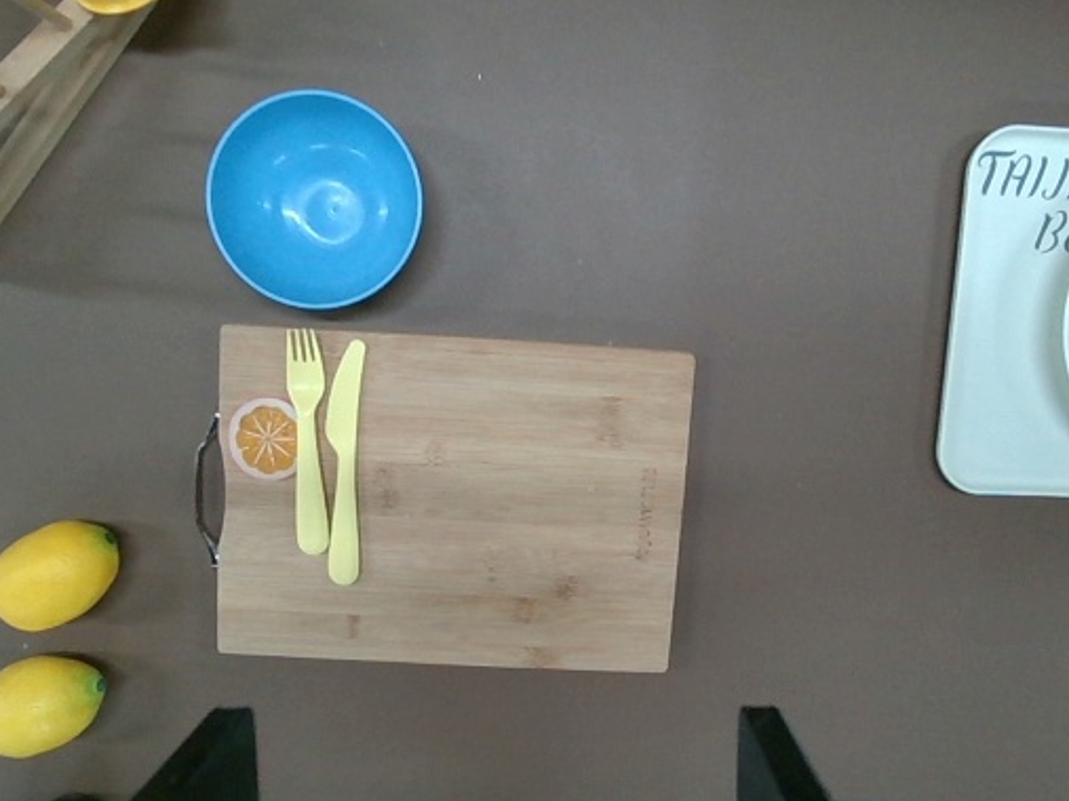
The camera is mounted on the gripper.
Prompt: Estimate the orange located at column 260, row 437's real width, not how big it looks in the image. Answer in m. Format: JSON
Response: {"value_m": 0.047}

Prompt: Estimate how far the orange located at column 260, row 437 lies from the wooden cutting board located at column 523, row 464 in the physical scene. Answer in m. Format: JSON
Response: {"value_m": 0.185}

